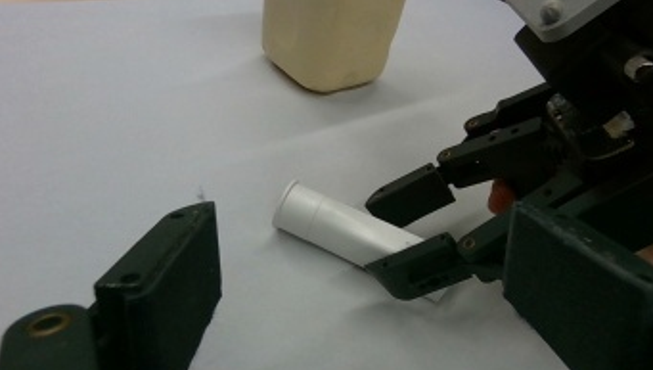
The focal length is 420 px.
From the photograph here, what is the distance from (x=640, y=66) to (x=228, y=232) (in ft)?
0.58

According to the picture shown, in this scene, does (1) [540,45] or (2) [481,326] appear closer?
(1) [540,45]

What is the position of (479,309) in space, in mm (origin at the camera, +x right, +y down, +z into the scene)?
(76, 61, 202)

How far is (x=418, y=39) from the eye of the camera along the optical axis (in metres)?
0.45

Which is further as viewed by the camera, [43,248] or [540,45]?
[43,248]

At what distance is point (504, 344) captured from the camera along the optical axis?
0.19 metres

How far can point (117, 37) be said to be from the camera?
0.33 metres

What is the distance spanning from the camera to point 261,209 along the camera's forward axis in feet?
0.74

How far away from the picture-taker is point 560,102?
0.17 metres

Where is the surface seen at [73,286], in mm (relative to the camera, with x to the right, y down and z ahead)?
(-106, 43, 173)

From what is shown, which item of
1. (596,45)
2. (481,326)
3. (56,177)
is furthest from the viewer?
(56,177)

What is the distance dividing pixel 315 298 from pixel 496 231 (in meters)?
0.09

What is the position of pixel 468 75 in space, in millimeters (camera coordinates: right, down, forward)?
(136, -105, 400)

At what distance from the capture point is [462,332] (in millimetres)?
191

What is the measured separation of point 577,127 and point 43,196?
9.45 inches

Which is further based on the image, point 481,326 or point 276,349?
point 481,326

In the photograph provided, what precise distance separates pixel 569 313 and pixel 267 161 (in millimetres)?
199

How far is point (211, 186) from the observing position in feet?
0.76

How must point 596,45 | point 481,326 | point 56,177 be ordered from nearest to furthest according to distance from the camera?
point 596,45 < point 481,326 < point 56,177

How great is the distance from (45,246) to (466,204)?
0.23m

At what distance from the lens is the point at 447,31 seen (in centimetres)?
48.2

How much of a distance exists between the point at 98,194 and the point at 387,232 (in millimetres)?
148

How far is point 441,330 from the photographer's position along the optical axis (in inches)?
7.45
